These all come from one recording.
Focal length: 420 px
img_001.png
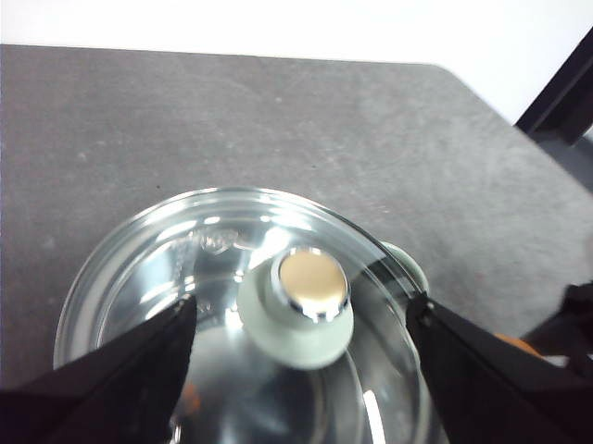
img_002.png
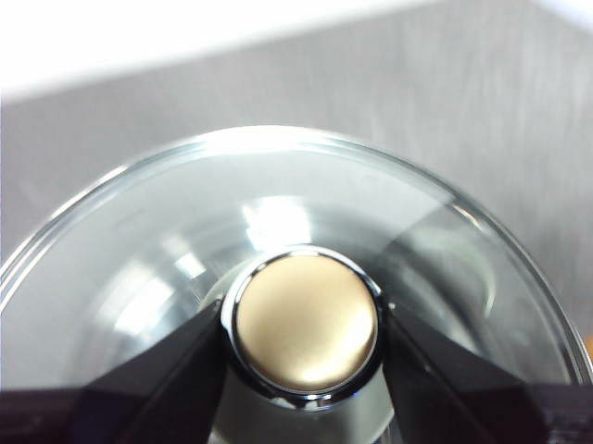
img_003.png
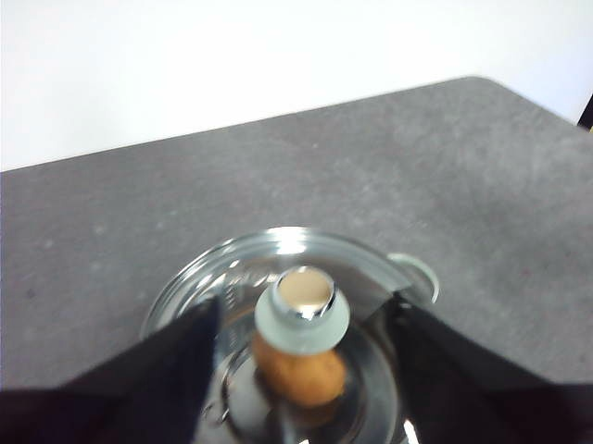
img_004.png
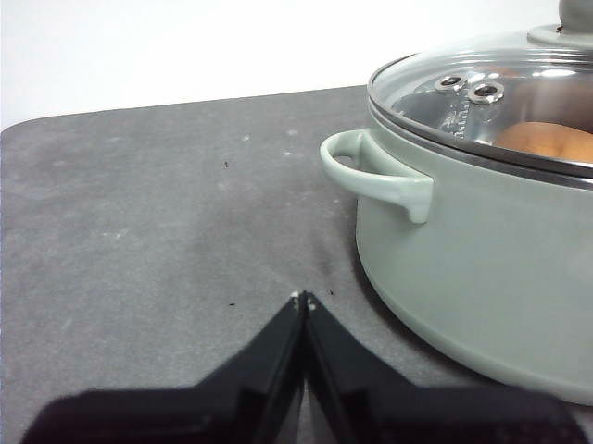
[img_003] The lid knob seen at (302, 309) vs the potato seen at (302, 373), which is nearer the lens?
lid knob

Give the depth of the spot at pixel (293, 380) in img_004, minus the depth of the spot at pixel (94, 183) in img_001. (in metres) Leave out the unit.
-0.349

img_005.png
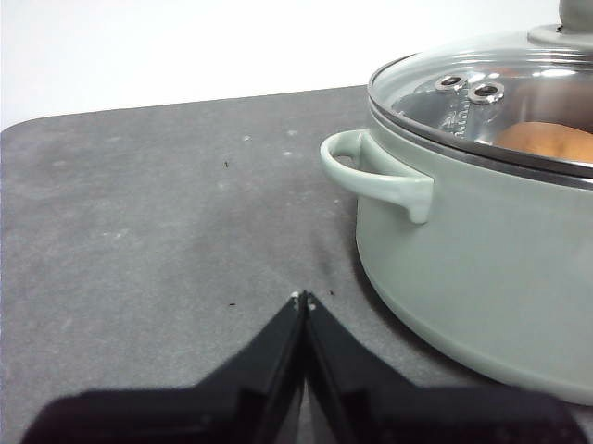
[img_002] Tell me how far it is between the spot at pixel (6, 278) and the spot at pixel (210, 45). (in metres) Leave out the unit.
0.568

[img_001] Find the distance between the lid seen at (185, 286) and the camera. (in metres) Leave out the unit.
0.305

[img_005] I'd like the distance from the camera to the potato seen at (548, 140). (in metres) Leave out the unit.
0.272

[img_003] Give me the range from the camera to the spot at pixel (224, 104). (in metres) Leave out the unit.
0.776

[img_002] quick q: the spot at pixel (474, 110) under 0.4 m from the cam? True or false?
False.

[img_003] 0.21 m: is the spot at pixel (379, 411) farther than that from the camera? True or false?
True.

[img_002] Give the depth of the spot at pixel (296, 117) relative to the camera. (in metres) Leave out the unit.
0.586

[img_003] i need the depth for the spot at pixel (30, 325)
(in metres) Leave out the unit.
0.472

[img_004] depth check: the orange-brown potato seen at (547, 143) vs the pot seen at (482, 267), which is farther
orange-brown potato

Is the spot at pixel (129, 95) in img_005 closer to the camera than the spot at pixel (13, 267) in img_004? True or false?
False.

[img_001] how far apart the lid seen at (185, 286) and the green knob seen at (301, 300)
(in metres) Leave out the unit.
0.125

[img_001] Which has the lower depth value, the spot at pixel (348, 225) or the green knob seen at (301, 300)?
green knob seen at (301, 300)

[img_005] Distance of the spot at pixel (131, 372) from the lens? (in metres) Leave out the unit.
0.254

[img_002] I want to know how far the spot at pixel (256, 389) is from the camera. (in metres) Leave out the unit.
0.095

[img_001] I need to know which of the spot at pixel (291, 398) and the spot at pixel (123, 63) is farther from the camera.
spot at pixel (123, 63)

